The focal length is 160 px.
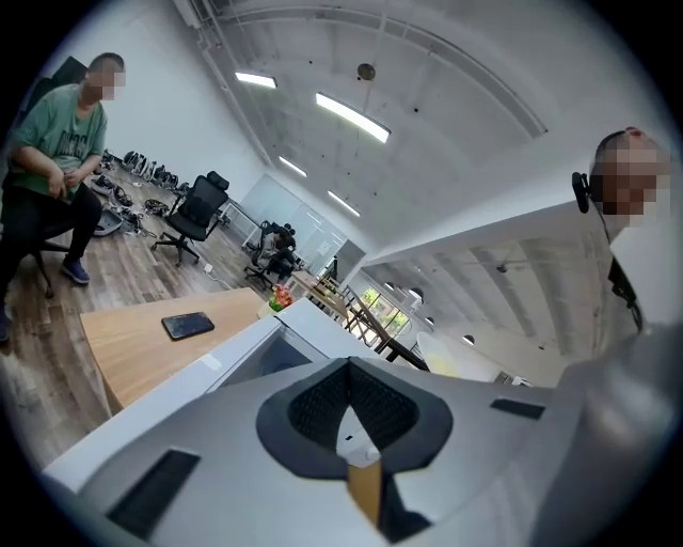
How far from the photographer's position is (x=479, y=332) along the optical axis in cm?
424.6

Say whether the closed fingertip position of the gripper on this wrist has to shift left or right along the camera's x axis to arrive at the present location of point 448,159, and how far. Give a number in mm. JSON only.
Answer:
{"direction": "right", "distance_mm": 1594}

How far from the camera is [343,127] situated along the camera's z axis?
2.623 meters

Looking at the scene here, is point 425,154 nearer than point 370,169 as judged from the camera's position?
Yes

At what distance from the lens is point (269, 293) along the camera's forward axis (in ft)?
8.864

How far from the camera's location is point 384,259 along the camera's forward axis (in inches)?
145.88

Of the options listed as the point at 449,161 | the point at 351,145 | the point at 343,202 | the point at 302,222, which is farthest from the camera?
the point at 302,222

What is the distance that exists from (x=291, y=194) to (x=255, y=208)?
125.4 centimetres

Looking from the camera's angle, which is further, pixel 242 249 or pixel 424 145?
pixel 242 249

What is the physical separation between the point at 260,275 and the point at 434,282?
5032 mm

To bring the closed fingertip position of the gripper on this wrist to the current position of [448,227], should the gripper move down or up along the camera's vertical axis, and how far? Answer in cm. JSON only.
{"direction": "up", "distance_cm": 62.9}

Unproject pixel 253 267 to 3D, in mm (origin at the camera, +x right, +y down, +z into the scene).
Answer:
(-1869, -180, 3094)

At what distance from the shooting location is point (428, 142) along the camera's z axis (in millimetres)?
1878

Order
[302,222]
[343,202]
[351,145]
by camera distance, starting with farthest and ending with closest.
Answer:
1. [302,222]
2. [343,202]
3. [351,145]

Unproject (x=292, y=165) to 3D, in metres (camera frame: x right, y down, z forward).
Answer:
(-1.519, -3.346, 4.171)

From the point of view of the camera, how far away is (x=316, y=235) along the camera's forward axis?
497.2cm

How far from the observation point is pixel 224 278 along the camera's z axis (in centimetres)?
203.1

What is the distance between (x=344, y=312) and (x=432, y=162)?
279.2 cm

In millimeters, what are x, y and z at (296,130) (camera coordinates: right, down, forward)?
(-1272, -3911, 3372)

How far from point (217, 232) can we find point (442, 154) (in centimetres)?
470.0

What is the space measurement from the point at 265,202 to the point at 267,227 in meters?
2.835

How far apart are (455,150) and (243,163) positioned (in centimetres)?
523.8

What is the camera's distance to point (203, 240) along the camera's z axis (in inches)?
62.45

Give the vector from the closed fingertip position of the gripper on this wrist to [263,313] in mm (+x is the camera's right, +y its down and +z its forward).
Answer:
(-376, 118, 574)

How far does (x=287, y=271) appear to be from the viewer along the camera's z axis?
106.58 inches

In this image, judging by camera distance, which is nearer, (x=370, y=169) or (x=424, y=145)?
(x=424, y=145)

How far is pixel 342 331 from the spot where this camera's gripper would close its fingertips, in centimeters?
43.0
